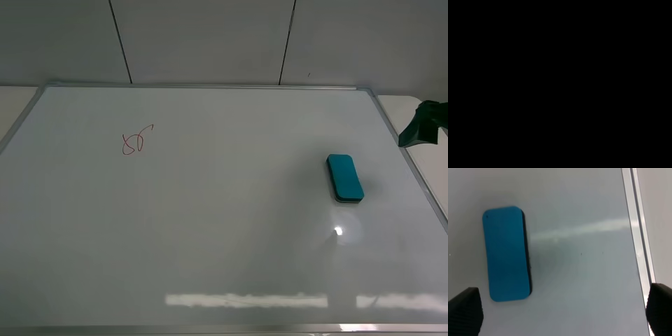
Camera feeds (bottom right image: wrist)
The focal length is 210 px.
Prompt: Gripper pointing at the whiteboard @ <562, 315> with under 5 cm of offset from its axis?
Response: no

Prompt: Gripper pointing at the eraser @ <507, 254> with under 4 cm of offset from its axis?
Response: no

Prompt: What's the forward offset of the eraser @ <507, 254> from the fingertips along the tool axis?
Response: Along where the gripper points, the separation between its tips and the eraser @ <507, 254> is 13.9 cm.

Prompt: By how much should the gripper move forward to bring its tips level with the whiteboard @ <562, 315>?
Response: In the pointing direction, the distance still to close between the jaws and the whiteboard @ <562, 315> is 10.5 cm.

